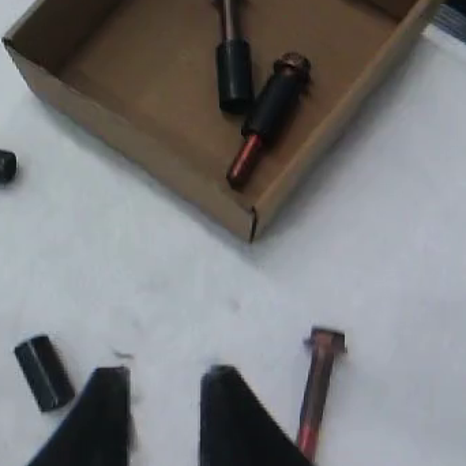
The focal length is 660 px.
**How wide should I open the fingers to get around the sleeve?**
1.7 cm

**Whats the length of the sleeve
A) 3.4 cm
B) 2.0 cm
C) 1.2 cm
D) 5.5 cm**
A

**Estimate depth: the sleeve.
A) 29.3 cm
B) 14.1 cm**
A

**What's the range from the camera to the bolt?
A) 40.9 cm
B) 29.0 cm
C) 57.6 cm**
B

